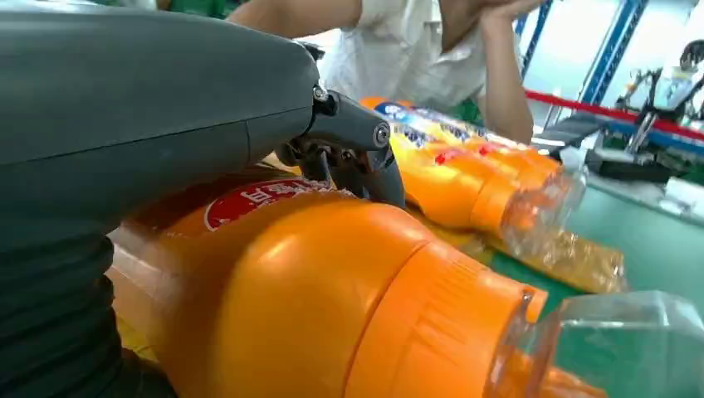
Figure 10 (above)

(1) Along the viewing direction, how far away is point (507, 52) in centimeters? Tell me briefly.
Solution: The depth of point (507, 52) is 52.6 centimeters.
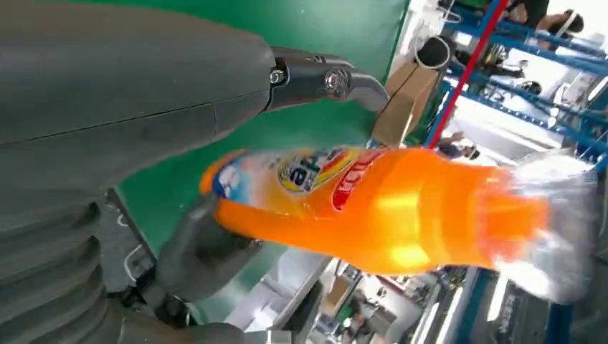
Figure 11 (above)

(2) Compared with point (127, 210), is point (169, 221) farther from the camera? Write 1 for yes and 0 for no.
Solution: 1
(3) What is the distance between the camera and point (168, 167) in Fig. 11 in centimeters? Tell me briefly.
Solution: Along the camera's viewing axis, point (168, 167) in Fig. 11 is 37.5 centimeters out.
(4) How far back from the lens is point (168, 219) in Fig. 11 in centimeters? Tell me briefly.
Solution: Point (168, 219) in Fig. 11 sits 42.0 centimeters from the camera.
